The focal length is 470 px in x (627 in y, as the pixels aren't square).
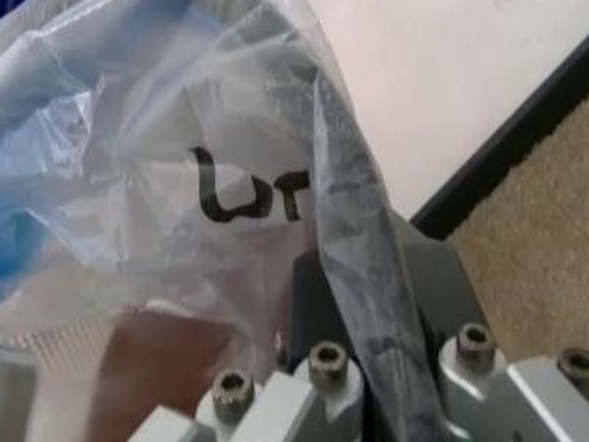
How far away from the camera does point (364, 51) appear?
435 mm

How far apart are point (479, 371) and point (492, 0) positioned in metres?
0.427

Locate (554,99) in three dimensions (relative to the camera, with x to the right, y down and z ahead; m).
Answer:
(0.285, -0.100, 0.506)

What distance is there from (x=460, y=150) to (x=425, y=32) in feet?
0.384

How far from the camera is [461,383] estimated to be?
0.089 m

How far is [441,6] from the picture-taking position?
43.4 cm

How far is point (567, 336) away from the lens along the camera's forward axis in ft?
1.402

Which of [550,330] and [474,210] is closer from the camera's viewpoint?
[550,330]

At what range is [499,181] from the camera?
1.750 feet

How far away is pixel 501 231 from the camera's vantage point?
511 millimetres

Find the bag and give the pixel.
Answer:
(352, 215)

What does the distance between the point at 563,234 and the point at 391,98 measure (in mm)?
205

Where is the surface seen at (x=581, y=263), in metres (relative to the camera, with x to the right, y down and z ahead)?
(0.279, 0.031, 0.446)

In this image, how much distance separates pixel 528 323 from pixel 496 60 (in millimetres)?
201

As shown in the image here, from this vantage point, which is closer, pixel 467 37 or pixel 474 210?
pixel 467 37

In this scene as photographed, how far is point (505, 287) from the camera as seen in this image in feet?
1.591

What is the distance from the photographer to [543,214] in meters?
0.490
